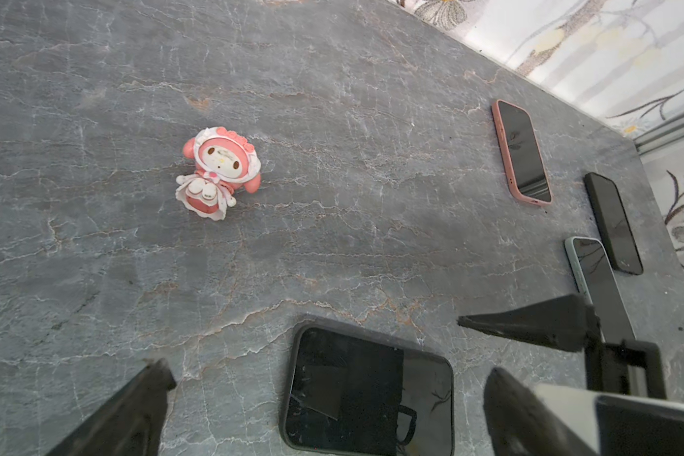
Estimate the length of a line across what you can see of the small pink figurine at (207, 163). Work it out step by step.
Real size ≈ 4.9 cm
Endpoints: (188, 140), (233, 193)
Apparent size = √((233 - 188)² + (193 - 140)²) = 70 px
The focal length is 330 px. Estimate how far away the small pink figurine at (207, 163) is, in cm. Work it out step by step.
Distance from the camera = focal length × real size / apparent size = 330 × 4.9 / 70 = 23.1 cm
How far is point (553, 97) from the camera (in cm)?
60.2
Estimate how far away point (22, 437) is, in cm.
17.3
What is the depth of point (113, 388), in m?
0.195
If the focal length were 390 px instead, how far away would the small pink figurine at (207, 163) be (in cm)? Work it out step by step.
Distance from the camera = focal length × real size / apparent size = 390 × 4.9 / 70 = 27.3 cm
